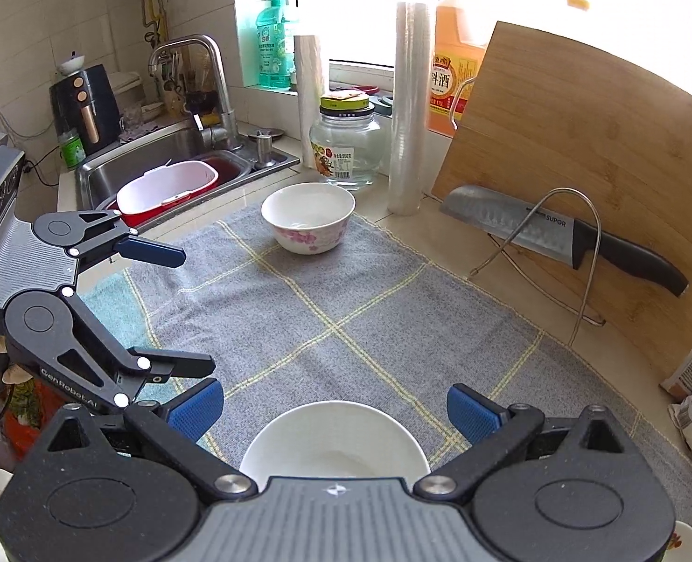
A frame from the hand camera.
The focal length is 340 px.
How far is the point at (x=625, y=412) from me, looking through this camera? around 9.5 in
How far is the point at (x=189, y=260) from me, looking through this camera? around 15.9 in
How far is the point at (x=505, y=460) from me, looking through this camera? around 2.5 in
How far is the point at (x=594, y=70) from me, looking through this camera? around 9.4 in
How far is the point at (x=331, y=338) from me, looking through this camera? around 12.6 in
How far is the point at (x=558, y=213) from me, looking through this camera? around 11.4 in
